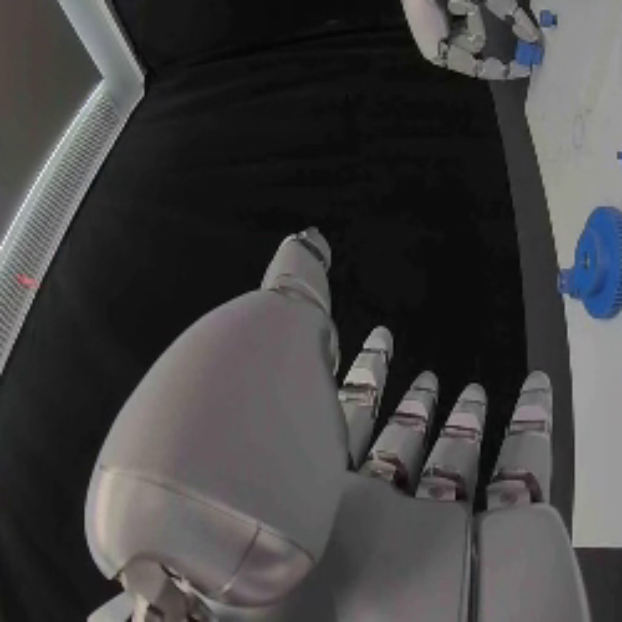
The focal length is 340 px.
### Which is the more faraway one, the spot at pixel (344,60) or the spot at pixel (227,227)? Answer in a sentence.
The spot at pixel (344,60) is further away.

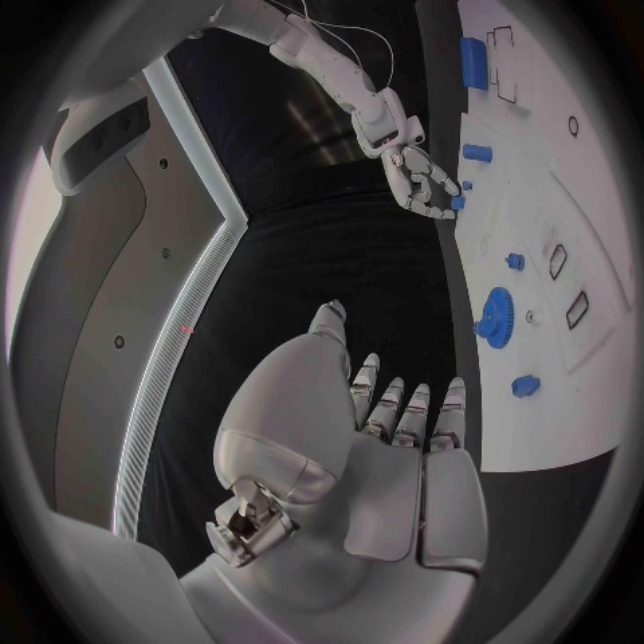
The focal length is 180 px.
### Which is the more faraway one, the spot at pixel (395,346) or the spot at pixel (242,197)? Answer in a sentence.
The spot at pixel (242,197) is further away.

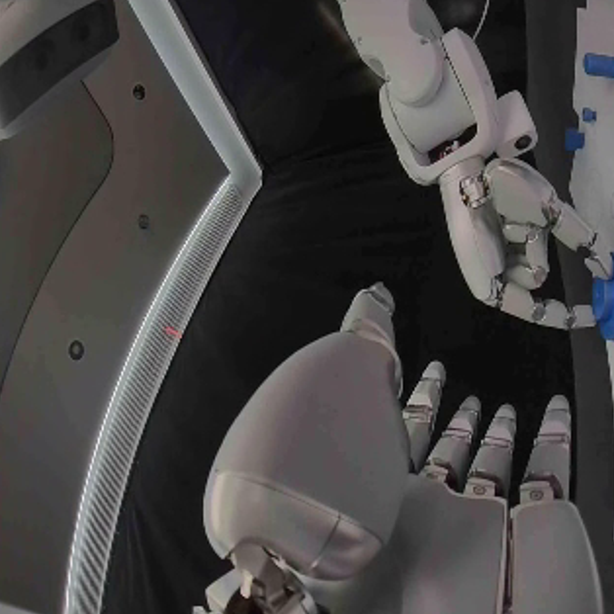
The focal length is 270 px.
### Which is the more faraway one, the spot at pixel (155,120) or the spot at pixel (221,145)? Answer in a sentence.
The spot at pixel (221,145) is further away.

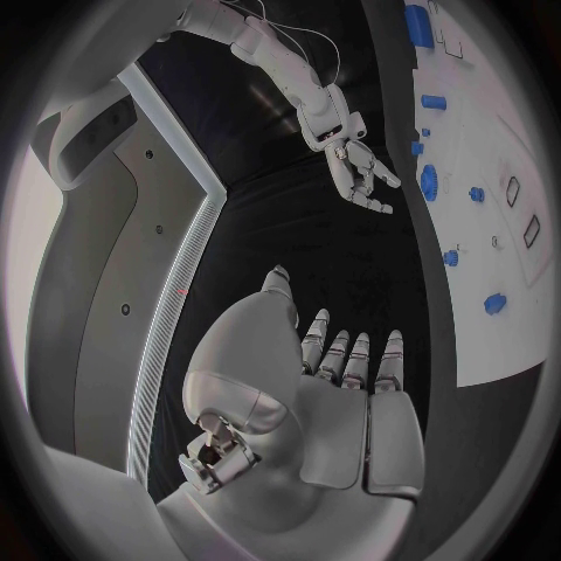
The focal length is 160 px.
### Which is the more faraway one, the spot at pixel (170,151) or the spot at pixel (200,147)? Answer in a sentence.
The spot at pixel (200,147) is further away.

